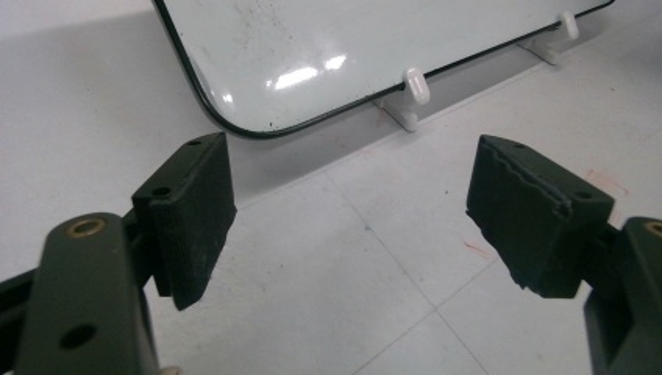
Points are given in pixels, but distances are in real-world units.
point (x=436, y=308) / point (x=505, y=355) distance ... 33 millimeters
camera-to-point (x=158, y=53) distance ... 239 millimeters
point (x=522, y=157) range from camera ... 90 millimeters
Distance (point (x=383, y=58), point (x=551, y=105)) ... 152 millimeters
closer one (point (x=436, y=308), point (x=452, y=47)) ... point (x=436, y=308)
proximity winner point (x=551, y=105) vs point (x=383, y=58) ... point (x=383, y=58)
